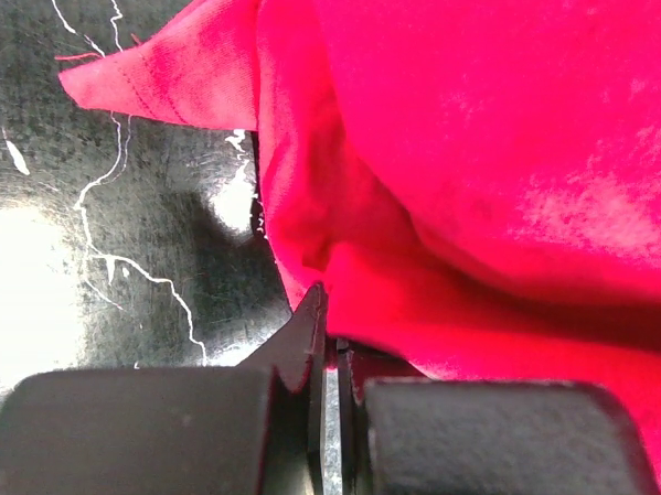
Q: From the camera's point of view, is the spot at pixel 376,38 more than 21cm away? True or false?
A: False
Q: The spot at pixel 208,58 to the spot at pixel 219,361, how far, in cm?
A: 10.6cm
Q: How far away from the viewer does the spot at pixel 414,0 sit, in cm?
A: 11.6cm
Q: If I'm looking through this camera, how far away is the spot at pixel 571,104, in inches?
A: 4.3in
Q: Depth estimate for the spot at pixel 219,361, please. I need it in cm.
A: 16.4cm
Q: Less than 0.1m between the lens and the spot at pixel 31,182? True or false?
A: False
